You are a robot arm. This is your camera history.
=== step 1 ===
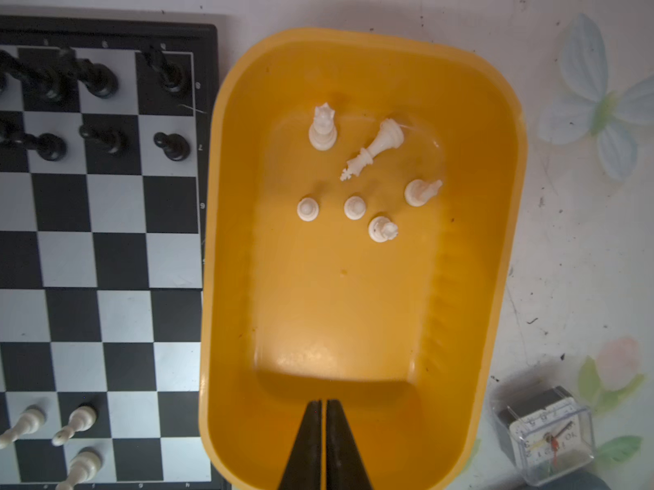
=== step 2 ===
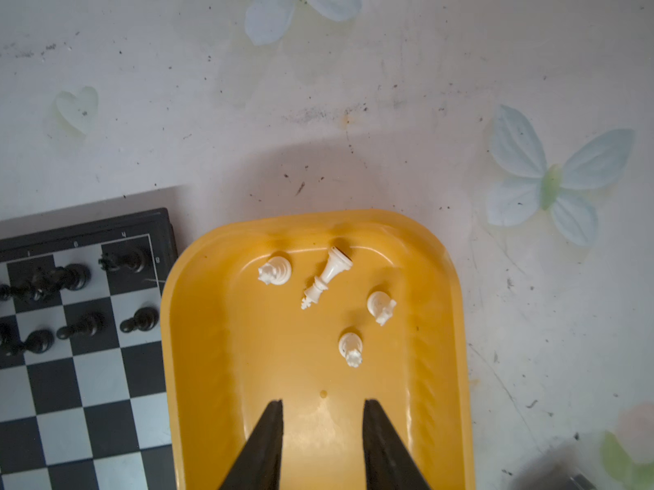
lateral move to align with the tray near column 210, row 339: Left: 3.0in.
